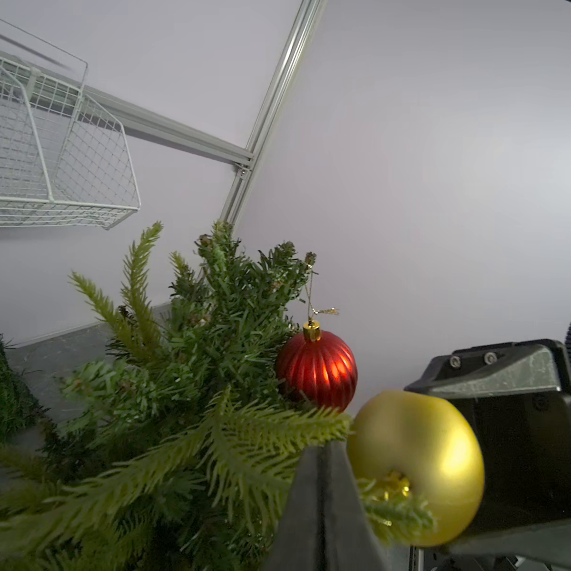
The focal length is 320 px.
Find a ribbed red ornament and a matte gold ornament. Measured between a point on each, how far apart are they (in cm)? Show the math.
Ribbed red ornament: at (316, 368), depth ~ 19.6 cm
Matte gold ornament: at (423, 459), depth ~ 10.6 cm
Gap across the image ~ 3.6 cm
Depth gap = 19.6 - 10.6 = 9.0 cm
Straight-line distance = sqrt(gap across the image**2 + depth gap**2) = sqrt(3.6**2 + 9.0**2) = 9.7 cm
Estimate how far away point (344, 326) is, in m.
0.822
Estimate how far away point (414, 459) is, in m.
0.109
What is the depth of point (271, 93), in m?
0.785
